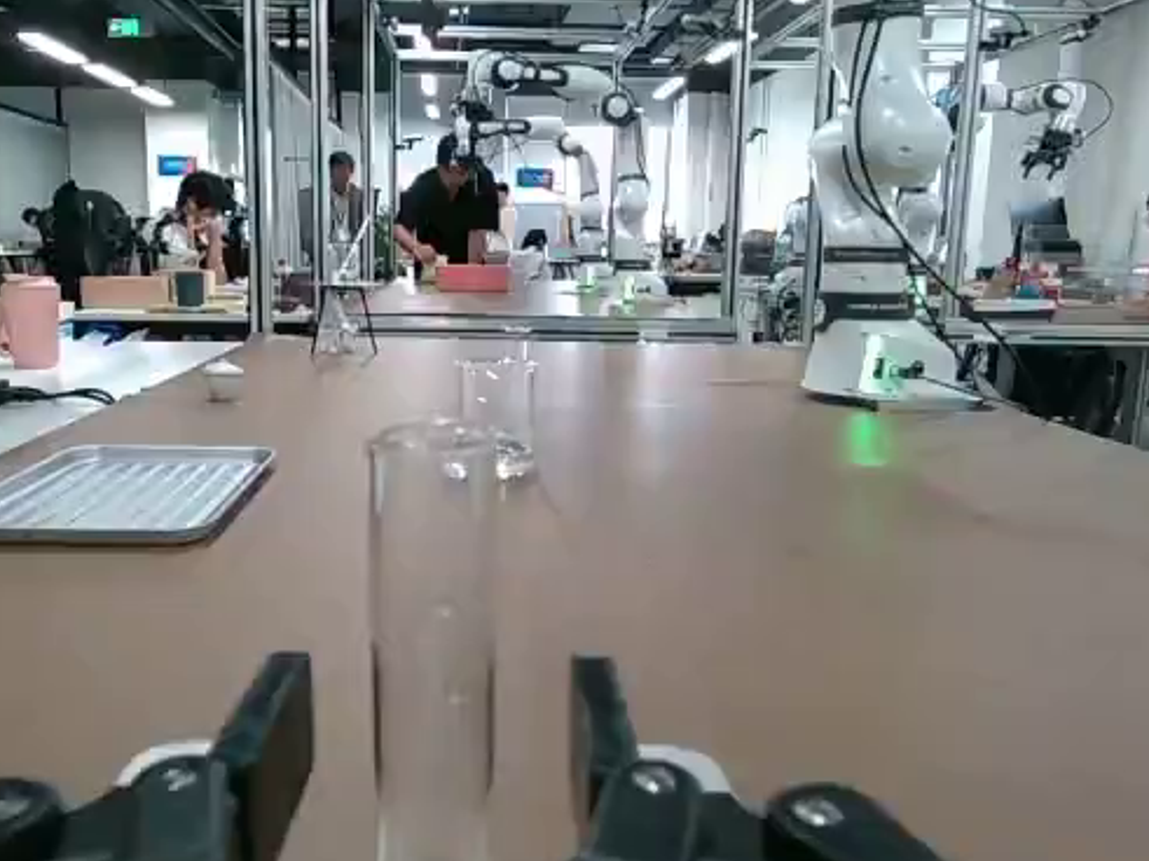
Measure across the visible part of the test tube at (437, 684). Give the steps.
Physical size: about 1.8 cm
Edges: (373, 683), (495, 685)
Apparent size = sqrt((495 - 373)^2 + (685 - 683)^2) = 122 px
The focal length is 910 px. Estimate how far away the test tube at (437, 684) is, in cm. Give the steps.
Distance = focal length * physical size / apparent size = 910 * 1.8 / 122 = 13.4 cm
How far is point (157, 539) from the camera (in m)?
0.616
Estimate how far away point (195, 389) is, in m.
1.265
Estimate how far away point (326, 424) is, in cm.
103.2
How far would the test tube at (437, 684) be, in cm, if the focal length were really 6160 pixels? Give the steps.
Distance = focal length * physical size / apparent size = 6160 * 1.8 / 122 = 90.9 cm
